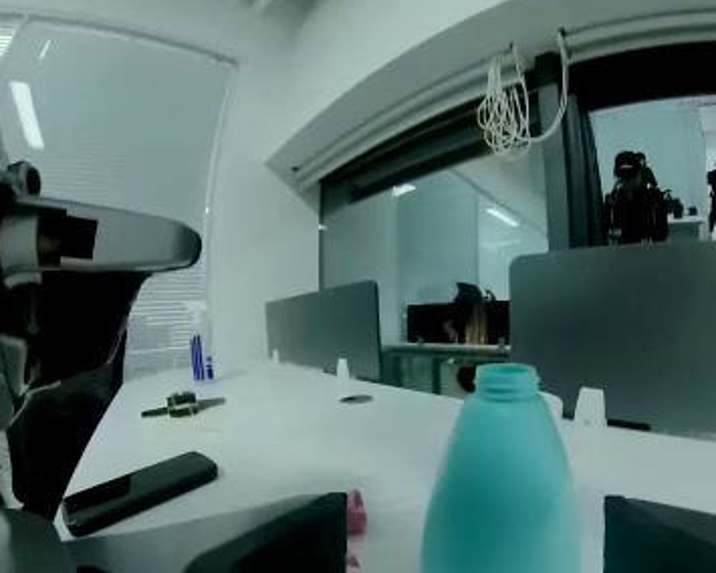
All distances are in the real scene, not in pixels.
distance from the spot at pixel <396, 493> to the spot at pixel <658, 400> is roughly 33.4 centimetres
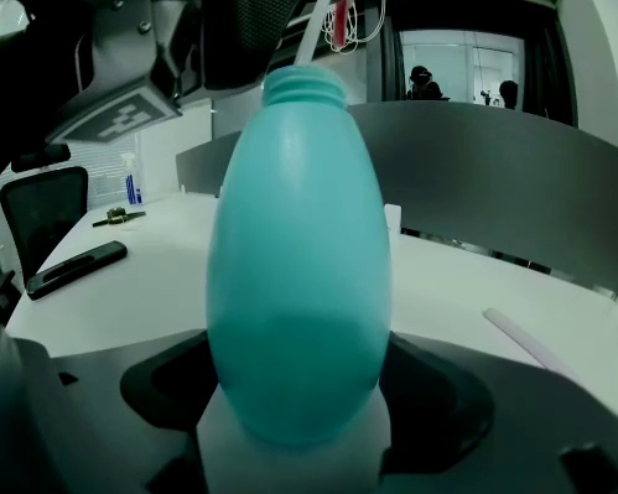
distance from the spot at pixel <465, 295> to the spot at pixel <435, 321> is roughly 7.2 centimetres
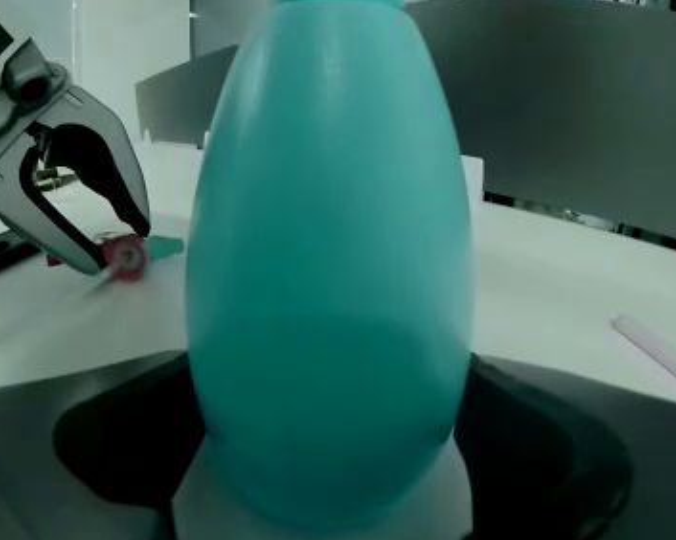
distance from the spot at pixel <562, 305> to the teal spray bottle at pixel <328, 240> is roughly 19.8 centimetres
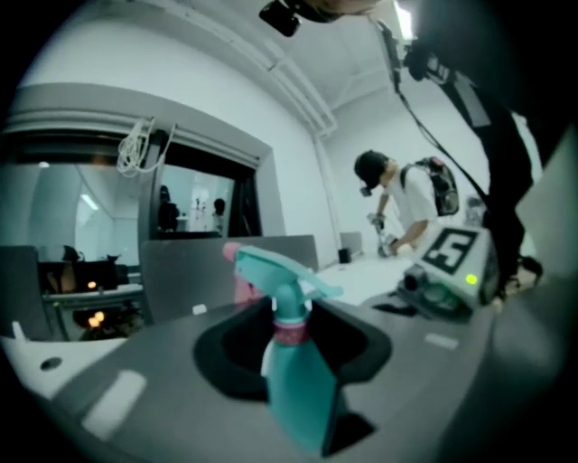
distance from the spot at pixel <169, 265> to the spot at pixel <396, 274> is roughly 82.1 centimetres
